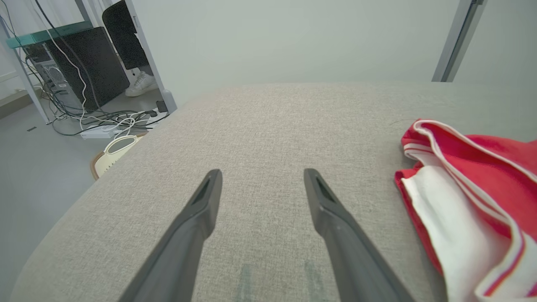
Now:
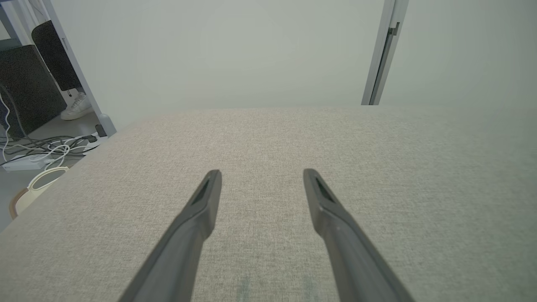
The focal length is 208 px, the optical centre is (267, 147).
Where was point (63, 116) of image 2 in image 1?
[127, 93]
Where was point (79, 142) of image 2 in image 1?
[142, 116]
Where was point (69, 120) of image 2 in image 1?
[132, 96]
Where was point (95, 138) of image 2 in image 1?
[155, 113]
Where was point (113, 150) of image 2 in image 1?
[187, 116]
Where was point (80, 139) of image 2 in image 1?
[143, 113]
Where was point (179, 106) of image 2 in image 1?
[235, 83]
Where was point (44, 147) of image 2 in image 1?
[113, 119]
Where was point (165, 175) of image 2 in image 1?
[240, 138]
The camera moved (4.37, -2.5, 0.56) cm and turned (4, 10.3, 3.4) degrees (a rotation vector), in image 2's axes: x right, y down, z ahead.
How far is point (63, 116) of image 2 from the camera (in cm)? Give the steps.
In image 1: (127, 93)
Lens distortion: too large to triangulate
Estimated depth ≈ 130.5 cm
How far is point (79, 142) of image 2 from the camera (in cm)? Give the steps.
In image 1: (142, 116)
Lens distortion: too large to triangulate
Estimated depth ≈ 104.9 cm
